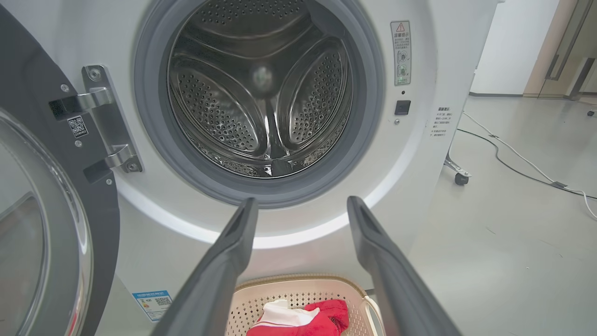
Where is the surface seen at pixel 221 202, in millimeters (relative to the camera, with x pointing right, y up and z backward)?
(-122, -35, -364)

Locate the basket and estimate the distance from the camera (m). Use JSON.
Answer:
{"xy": [299, 280], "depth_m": 0.435}

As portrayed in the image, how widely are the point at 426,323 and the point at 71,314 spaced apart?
235mm

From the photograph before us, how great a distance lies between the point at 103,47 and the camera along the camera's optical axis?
239 millimetres

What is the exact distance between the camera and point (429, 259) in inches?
25.66

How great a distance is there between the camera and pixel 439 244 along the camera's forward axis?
27.74 inches

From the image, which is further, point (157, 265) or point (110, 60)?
point (157, 265)

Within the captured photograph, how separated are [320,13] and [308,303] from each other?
490mm

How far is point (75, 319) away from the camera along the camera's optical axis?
0.159 m

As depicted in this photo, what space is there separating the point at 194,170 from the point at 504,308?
74.5 cm

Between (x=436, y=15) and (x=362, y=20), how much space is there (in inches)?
3.46

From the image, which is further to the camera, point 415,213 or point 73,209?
point 415,213

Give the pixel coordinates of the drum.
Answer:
[260, 93]

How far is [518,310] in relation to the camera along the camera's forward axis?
518 mm

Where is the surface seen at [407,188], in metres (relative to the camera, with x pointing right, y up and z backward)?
(0.186, -0.013, -0.387)

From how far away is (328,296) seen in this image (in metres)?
0.457

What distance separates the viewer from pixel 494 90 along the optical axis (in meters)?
2.685

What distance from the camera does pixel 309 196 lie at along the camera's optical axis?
14.86 inches

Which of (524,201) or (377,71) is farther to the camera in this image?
(524,201)
